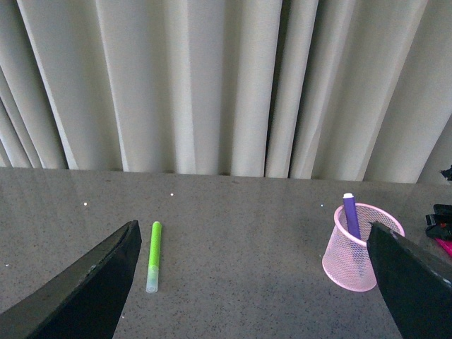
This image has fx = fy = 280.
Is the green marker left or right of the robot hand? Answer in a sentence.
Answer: Pretty sure it's left.
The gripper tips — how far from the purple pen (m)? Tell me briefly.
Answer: About 0.342 m from the purple pen.
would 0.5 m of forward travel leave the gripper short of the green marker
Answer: no
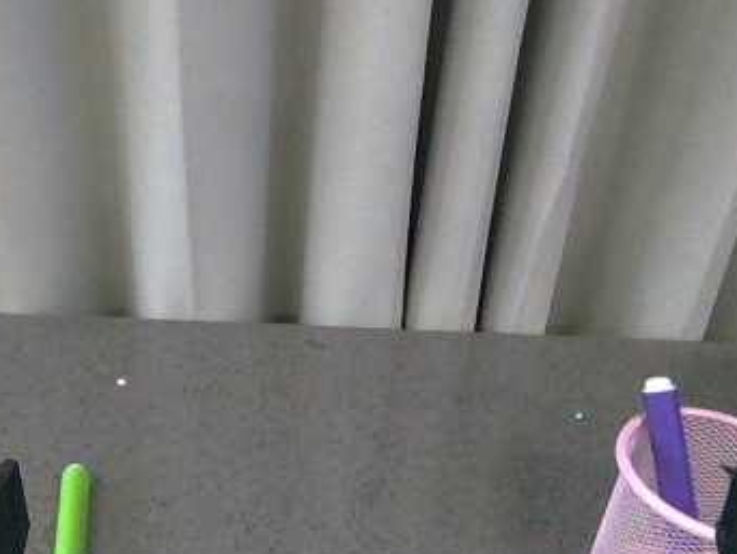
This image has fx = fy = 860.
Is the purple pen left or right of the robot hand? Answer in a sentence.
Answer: Pretty sure it's right.
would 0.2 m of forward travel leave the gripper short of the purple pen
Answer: yes
